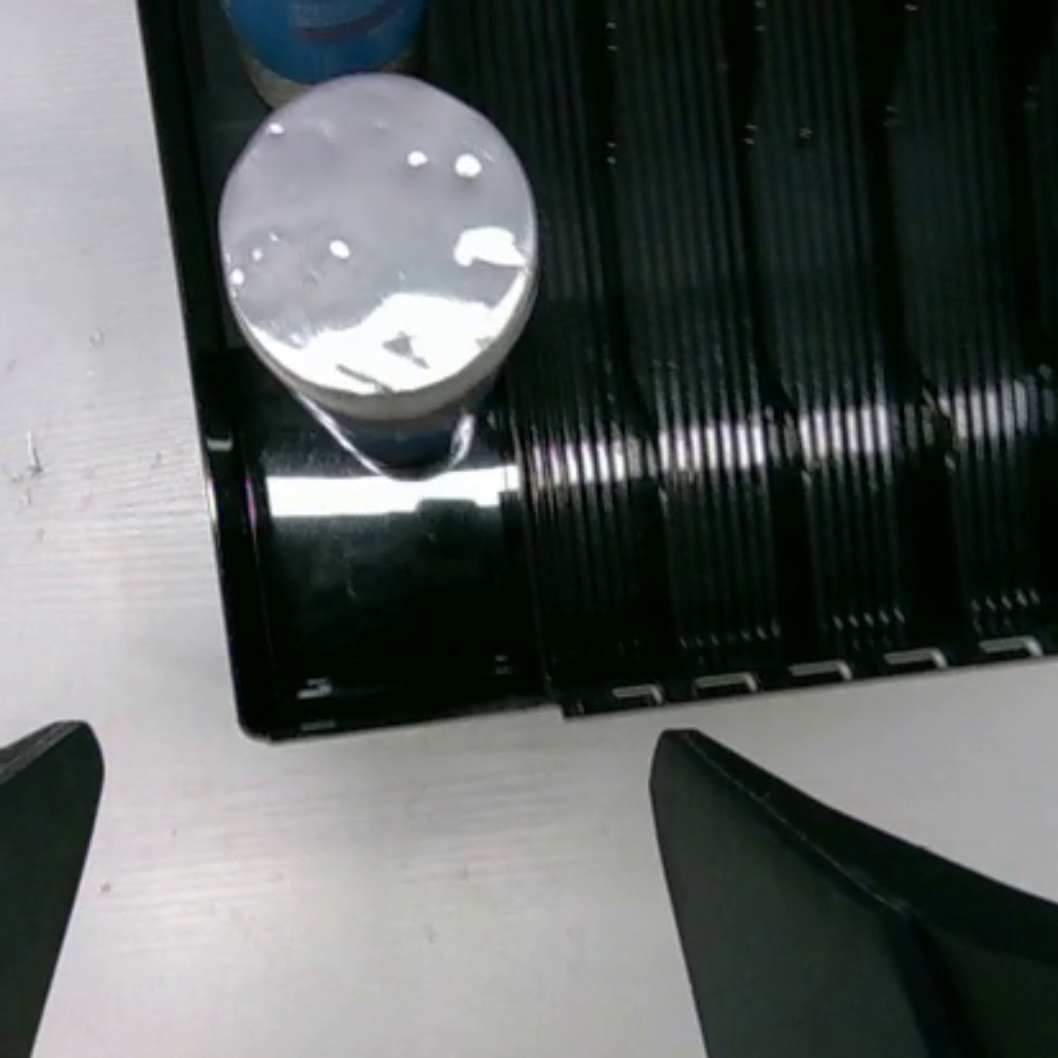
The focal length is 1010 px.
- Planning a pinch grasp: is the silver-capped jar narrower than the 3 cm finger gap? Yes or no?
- No
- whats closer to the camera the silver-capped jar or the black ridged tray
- The silver-capped jar
